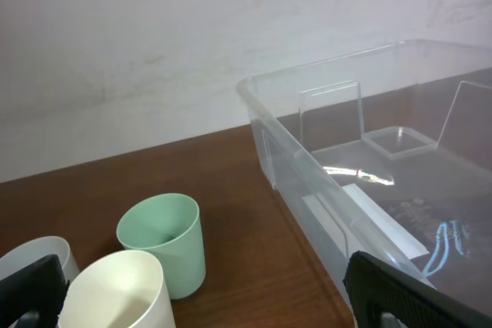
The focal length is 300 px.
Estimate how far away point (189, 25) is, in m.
0.54
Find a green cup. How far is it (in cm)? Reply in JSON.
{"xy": [159, 227], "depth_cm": 32.1}
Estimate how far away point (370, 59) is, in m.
0.43
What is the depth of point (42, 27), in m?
0.51
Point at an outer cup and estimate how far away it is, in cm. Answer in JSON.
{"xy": [117, 296], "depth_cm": 25.5}
